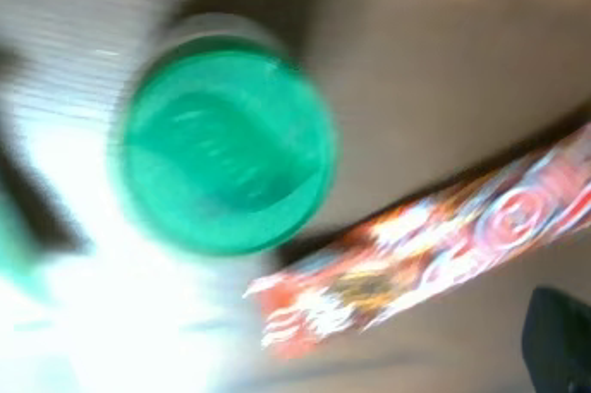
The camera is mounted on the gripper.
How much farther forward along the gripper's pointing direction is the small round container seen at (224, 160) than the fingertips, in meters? Something like 0.065m.
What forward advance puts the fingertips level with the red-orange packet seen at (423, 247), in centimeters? 14.2cm.
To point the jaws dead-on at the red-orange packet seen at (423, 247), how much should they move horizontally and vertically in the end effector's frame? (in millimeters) It's 89mm right and 79mm down.
